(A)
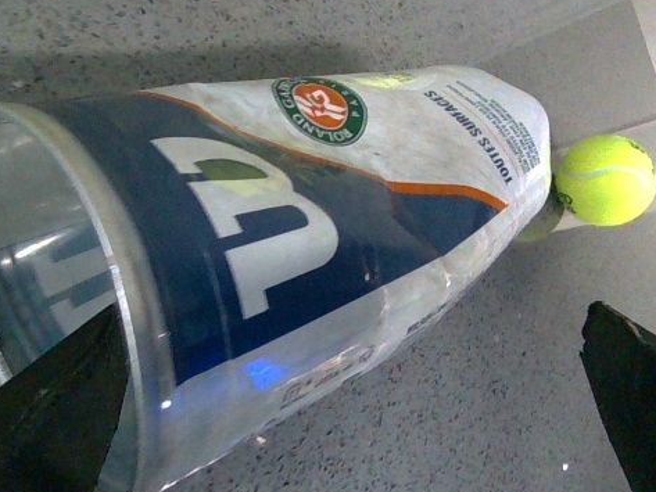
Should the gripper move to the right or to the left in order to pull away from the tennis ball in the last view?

left

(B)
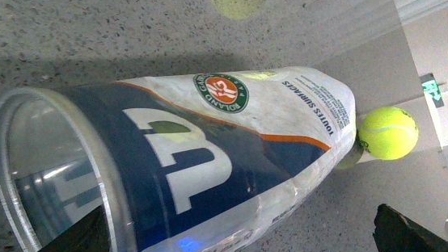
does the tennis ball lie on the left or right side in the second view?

right

